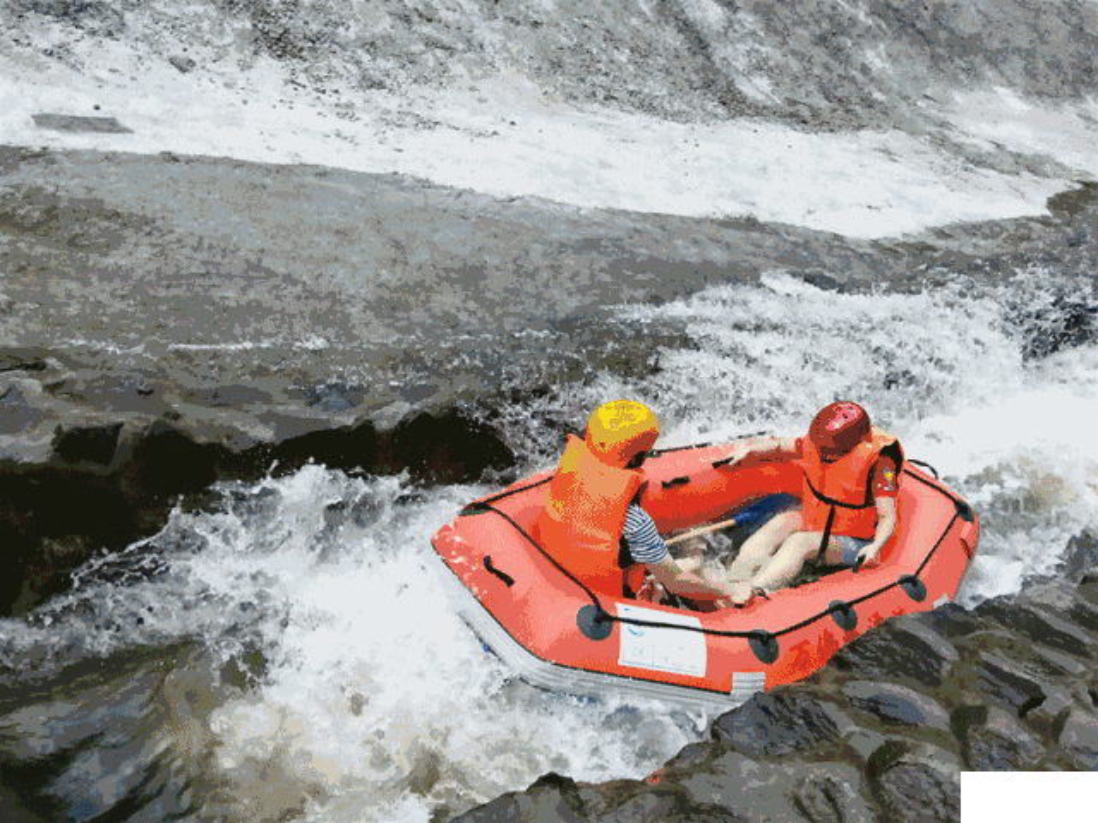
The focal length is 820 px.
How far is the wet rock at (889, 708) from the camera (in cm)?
297.5
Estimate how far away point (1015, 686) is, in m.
3.018
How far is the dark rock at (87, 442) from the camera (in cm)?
375.4
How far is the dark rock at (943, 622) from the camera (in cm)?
356.8
